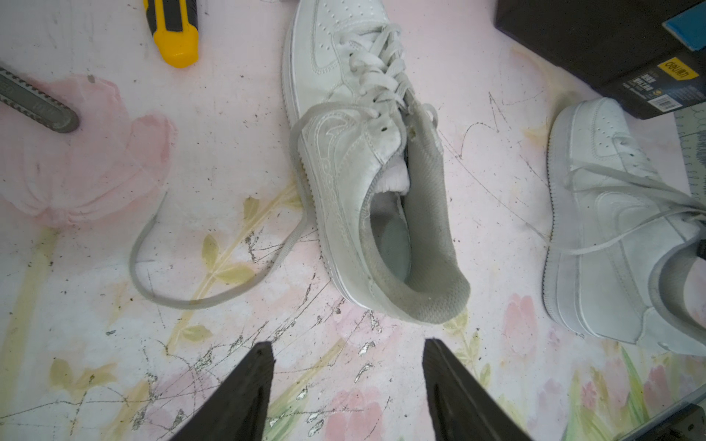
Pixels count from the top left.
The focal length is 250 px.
> Lateral offset direction of the shoe near <628, 232> relative to the TCP: left or right? Use a full sentence.
Measured against the claw, the shoe near <628, 232> lies right.
> How far sideways must you move the gripper to be aligned with the yellow utility knife? Use a full sentence.
The horizontal offset in the image from the tool tip to the yellow utility knife is 0.137m left.
> How far must the end effector move forward until its tips are level with the yellow utility knife? Use a full sentence.
Ignoring sideways offset, the yellow utility knife is ahead of the fingertips along the tool axis by 0.174m.
> Along the gripper's forward direction, how far do the fingertips have left to the shoe near <628, 232>? Use a full sentence.
Projected onto the approach axis, the distance from the fingertips to the shoe near <628, 232> comes to 0.150m.
